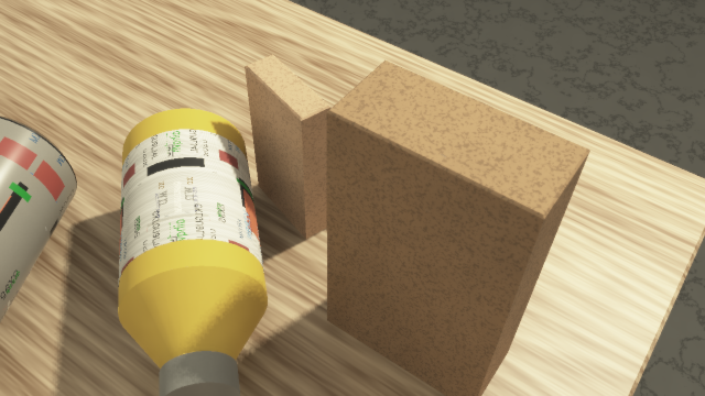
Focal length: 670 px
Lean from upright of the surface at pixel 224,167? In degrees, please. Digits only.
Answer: 50
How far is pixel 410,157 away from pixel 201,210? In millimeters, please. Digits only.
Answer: 110
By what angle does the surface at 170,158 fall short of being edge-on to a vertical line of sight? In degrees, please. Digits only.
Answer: 84
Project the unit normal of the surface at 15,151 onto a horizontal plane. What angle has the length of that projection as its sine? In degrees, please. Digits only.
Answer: 37
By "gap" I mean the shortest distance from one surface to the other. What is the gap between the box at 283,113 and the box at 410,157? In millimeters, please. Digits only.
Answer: 35
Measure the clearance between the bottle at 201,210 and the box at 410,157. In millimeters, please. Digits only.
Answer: 26
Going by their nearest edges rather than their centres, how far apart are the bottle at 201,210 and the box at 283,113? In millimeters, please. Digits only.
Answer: 4
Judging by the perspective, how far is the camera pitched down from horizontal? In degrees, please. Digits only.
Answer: 48
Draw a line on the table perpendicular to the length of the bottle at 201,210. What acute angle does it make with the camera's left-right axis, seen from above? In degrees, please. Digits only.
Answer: 13
